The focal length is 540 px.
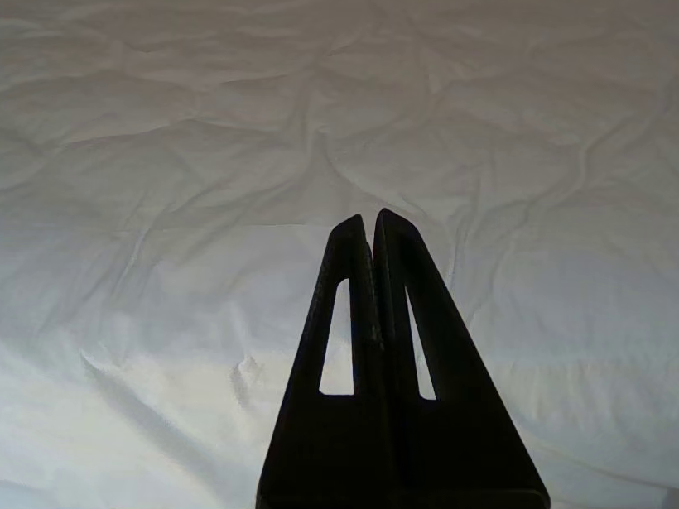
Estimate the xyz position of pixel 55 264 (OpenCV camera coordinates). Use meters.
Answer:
(-0.255, 0.009, 0.475)

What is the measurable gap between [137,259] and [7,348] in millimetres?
128

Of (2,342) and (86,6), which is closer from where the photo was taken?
(2,342)

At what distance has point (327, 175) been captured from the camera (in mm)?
556

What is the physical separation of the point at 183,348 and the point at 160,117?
0.34 meters

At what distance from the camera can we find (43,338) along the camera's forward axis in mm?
441

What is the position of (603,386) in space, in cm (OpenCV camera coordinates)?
(21.6, 10.9, 44.4)

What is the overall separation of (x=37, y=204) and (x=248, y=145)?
225mm

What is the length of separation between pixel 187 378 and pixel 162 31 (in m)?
0.63

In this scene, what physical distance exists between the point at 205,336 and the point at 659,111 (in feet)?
1.93

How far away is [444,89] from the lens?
0.70 m

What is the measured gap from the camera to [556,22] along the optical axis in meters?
0.85

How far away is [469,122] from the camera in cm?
63.7

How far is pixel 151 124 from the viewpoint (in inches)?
25.23

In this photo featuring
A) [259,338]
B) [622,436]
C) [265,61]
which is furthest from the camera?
[265,61]

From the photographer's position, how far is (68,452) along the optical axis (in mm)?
470

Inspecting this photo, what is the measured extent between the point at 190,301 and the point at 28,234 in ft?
0.61

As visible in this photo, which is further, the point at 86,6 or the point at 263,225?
the point at 86,6

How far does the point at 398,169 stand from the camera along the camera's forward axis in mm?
568

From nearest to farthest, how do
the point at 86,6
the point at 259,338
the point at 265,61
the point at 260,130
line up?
the point at 259,338
the point at 260,130
the point at 265,61
the point at 86,6

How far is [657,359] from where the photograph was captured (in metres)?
0.44

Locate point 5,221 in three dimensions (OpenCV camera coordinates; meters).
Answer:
(-0.325, -0.032, 0.511)

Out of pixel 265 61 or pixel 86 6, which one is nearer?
pixel 265 61
